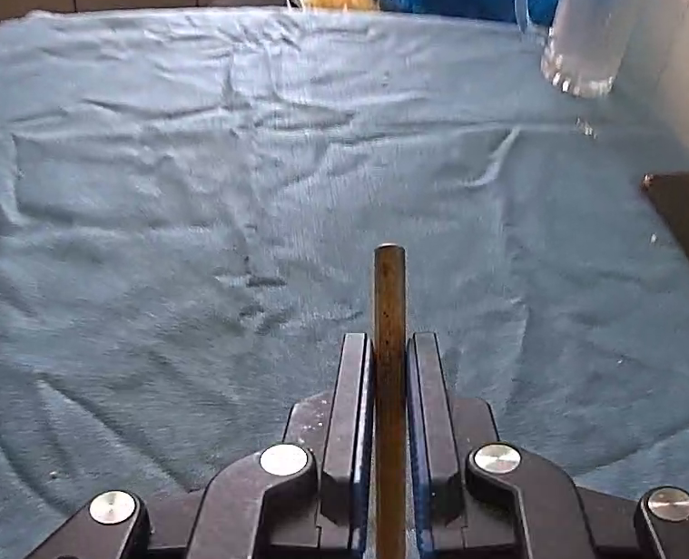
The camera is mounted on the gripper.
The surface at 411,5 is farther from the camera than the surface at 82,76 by 337mm.
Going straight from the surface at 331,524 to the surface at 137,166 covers 348mm.
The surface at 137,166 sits 368mm from the camera.
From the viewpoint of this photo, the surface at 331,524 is 70mm away.
